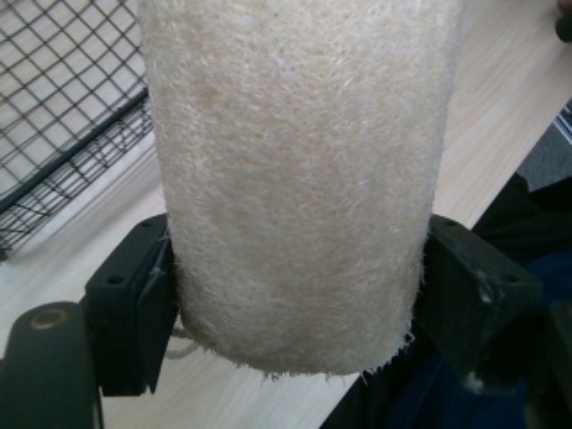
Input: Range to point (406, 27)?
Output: about 5.5 cm
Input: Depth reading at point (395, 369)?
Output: about 33.5 cm
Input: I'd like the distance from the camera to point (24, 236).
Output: about 20.2 cm
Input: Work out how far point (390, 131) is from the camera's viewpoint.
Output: about 5.8 cm
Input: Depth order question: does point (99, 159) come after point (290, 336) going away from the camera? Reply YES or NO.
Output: YES
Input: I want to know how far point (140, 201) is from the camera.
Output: about 22.5 cm
